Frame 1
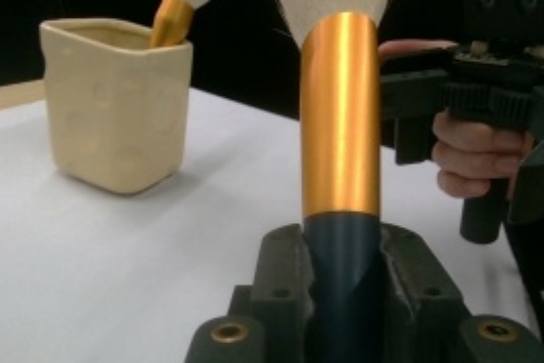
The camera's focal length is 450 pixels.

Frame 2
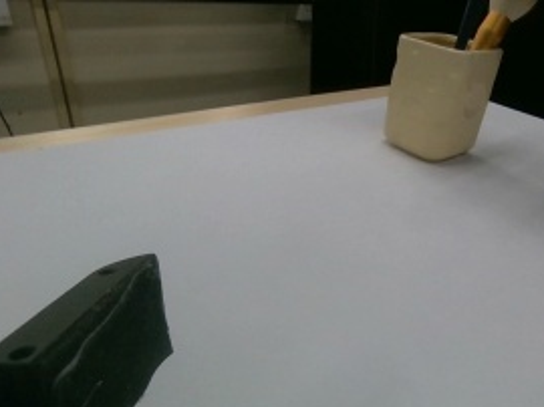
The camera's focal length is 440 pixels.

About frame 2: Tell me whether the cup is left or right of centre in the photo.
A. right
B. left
A
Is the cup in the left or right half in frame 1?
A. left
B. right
A
